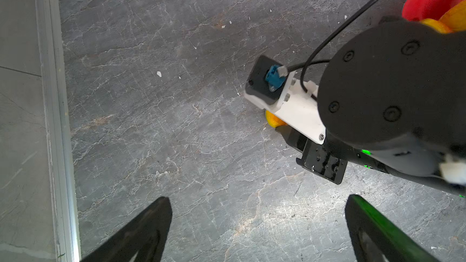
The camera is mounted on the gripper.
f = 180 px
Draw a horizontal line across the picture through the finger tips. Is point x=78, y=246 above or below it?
Below.
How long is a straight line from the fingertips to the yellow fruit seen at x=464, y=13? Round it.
Approximately 15 inches.
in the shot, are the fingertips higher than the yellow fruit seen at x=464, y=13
No.
